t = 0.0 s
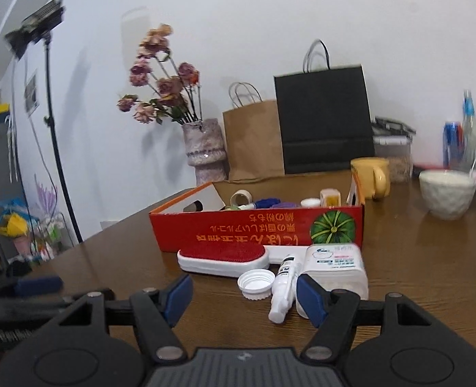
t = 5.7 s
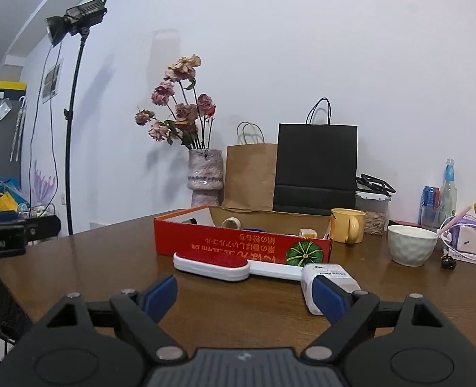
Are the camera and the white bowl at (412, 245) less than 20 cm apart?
Nope.
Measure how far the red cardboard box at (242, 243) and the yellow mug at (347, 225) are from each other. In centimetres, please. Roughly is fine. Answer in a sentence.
As the crow flies, the red cardboard box at (242, 243) to the yellow mug at (347, 225) is 32 cm.
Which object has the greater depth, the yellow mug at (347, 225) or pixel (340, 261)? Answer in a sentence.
Of the yellow mug at (347, 225) and pixel (340, 261), the one farther from the camera is the yellow mug at (347, 225).
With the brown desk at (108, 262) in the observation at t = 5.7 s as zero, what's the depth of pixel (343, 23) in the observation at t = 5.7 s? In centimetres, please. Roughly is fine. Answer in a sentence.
Along the optical axis, pixel (343, 23) in the observation at t = 5.7 s is offset behind the brown desk at (108, 262) in the observation at t = 5.7 s by 34 cm.
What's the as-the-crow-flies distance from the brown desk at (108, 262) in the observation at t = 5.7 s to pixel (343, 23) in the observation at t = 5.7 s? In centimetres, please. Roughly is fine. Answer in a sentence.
distance from the brown desk at (108, 262) in the observation at t = 5.7 s to pixel (343, 23) in the observation at t = 5.7 s is roughly 107 cm
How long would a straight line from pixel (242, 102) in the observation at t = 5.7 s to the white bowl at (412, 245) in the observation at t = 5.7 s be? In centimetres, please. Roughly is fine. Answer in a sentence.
The actual distance between pixel (242, 102) in the observation at t = 5.7 s and the white bowl at (412, 245) in the observation at t = 5.7 s is close to 78 cm.
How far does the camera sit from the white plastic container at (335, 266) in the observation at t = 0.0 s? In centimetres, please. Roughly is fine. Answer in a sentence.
The estimated depth of the white plastic container at (335, 266) in the observation at t = 0.0 s from the camera is 21 cm.
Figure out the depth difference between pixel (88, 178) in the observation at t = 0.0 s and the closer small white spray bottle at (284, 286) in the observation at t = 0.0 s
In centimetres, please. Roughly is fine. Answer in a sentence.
From the camera, pixel (88, 178) in the observation at t = 0.0 s is more distant than the small white spray bottle at (284, 286) in the observation at t = 0.0 s by 113 cm.
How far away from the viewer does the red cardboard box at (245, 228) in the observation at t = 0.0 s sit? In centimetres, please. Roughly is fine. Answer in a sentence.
Looking through the camera, the red cardboard box at (245, 228) in the observation at t = 0.0 s is about 34 cm away.
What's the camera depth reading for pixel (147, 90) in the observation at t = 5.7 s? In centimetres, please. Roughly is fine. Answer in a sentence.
Pixel (147, 90) in the observation at t = 5.7 s lies at roughly 115 cm from the camera.
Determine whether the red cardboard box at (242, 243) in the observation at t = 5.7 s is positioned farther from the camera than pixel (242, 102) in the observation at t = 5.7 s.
Nope.
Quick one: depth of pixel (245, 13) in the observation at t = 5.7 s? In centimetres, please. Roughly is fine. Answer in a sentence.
Pixel (245, 13) in the observation at t = 5.7 s lies at roughly 91 cm from the camera.
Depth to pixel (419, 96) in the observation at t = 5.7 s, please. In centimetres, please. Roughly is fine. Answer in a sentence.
The camera sees pixel (419, 96) in the observation at t = 5.7 s at a depth of 67 cm.
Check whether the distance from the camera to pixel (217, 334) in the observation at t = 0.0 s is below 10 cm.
Nope.
